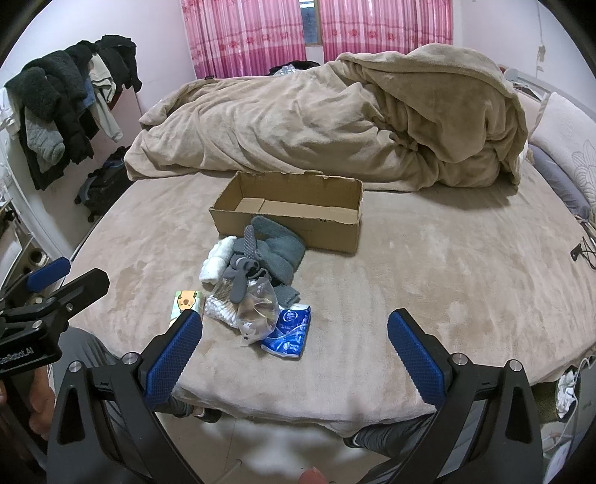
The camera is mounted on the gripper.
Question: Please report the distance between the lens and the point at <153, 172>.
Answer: I'd estimate 636 mm.

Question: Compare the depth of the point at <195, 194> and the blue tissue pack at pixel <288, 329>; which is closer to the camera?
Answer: That's the blue tissue pack at pixel <288, 329>.

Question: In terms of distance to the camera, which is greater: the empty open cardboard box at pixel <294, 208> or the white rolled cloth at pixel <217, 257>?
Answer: The more distant is the empty open cardboard box.

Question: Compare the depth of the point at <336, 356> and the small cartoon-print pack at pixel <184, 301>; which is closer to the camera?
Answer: The point at <336, 356>, it seems.

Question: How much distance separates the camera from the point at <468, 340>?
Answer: The camera is 246 mm from the point at <468, 340>.

